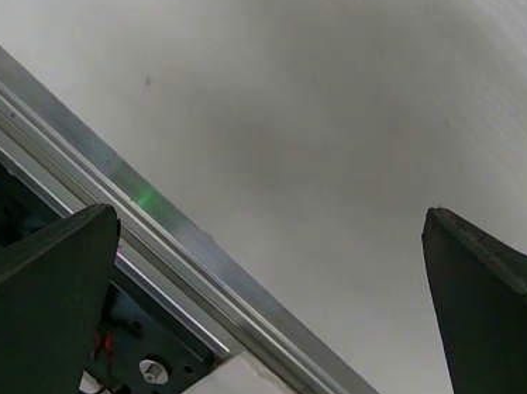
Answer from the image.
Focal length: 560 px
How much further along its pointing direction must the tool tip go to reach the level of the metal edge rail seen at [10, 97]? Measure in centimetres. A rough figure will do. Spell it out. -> Thirteen centimetres.
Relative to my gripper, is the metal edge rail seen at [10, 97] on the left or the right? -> Left.
